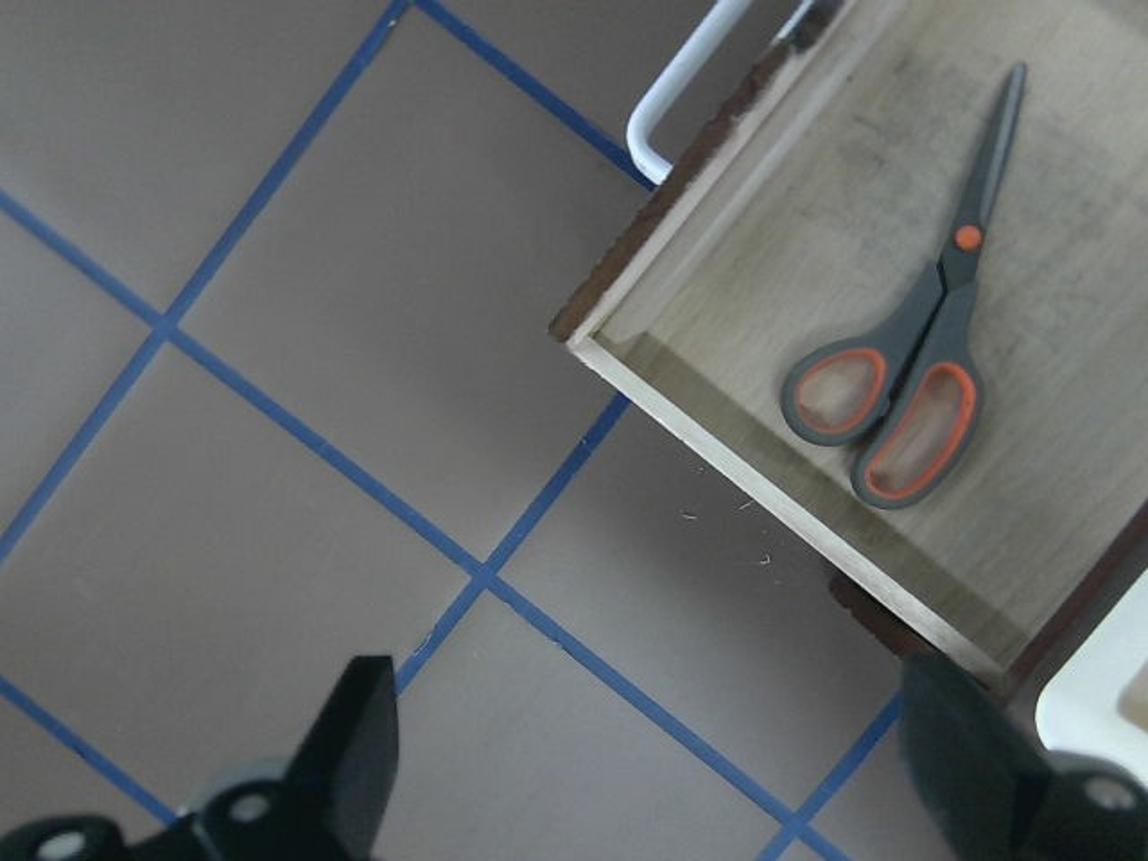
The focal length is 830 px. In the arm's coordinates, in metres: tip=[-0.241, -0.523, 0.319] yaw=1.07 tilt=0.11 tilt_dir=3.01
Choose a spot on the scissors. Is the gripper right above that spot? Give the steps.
Scissors: at (906, 372)
Going straight down, the gripper lands at: (623, 532)
Error right in the image ≈ 0.116 m
Error up in the image ≈ 0.082 m
Image right, in the arm's axes = (cos(yaw), sin(yaw)) = (cos(1.07), sin(1.07)) = (0.480, 0.877)
Image up, in the arm's axes = (-sin(yaw), cos(yaw)) = (-0.877, 0.480)
Move = error right × image right + error up × image up = 0.116 × (0.480, 0.877) + 0.082 × (-0.877, 0.480) = (-0.016, 0.141) m
Goal = tip + move = (-0.241, -0.523) + (-0.016, 0.141) = (-0.257, -0.382) m
Length of the move = √((-0.016)² + 0.141²) = 0.142 m
Lined up (within 0.02 m)? 0.142 ≥ 0.02, so no
